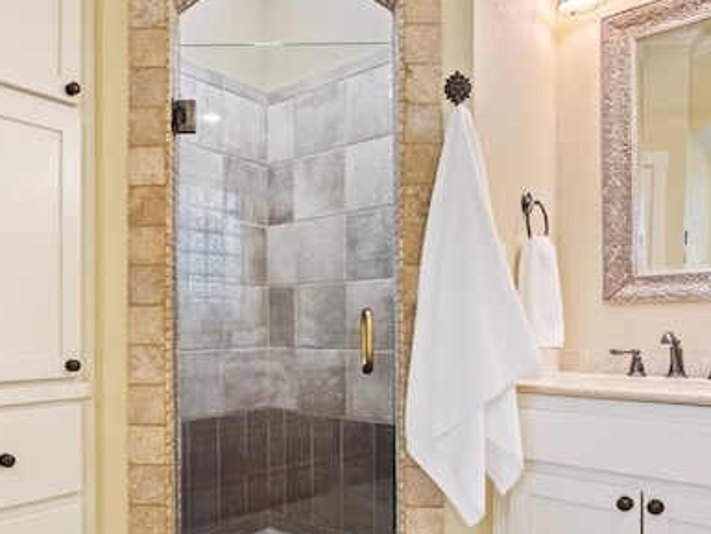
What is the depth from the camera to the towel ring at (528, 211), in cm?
187.6
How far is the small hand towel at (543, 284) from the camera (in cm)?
180.9
